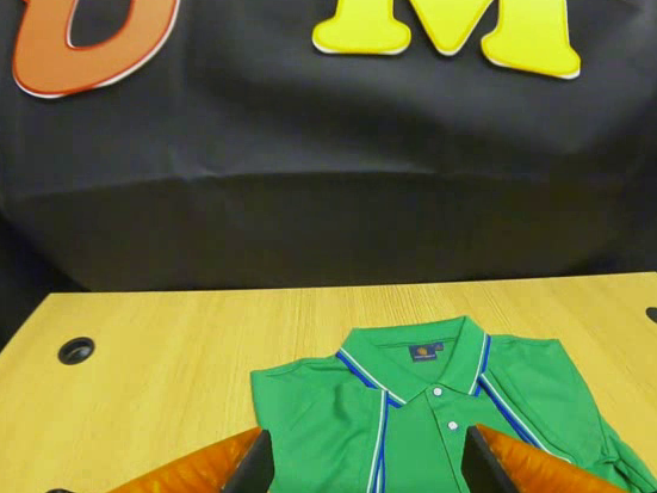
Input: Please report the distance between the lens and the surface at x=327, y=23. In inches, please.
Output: 14.5in
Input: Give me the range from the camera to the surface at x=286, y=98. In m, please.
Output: 0.406m
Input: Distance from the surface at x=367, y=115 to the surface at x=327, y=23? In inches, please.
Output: 5.4in
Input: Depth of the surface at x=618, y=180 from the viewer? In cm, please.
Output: 43.8cm
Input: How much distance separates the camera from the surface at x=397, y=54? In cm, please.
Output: 38.2cm
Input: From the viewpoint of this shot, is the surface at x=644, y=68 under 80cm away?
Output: yes
